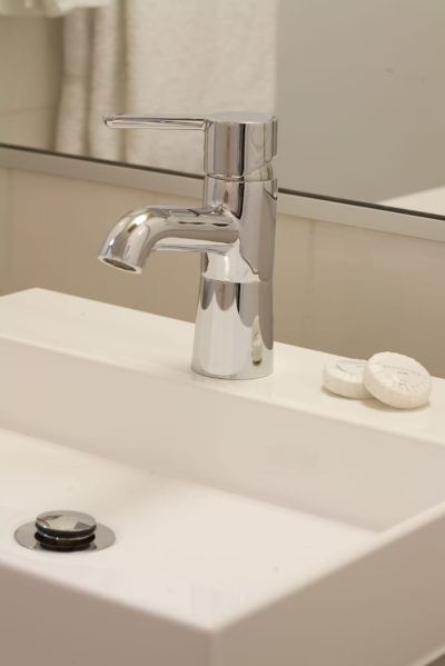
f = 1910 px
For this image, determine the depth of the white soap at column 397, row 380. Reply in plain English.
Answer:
The camera is 1.22 m from the white soap at column 397, row 380.
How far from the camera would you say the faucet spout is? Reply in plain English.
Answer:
Approximately 1.20 m.
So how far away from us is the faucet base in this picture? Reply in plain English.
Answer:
Roughly 1.26 m from the viewpoint.
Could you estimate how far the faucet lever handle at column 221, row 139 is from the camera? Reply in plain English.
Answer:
The camera is 1.21 m from the faucet lever handle at column 221, row 139.
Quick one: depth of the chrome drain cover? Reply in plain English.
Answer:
Roughly 1.15 m from the viewpoint.
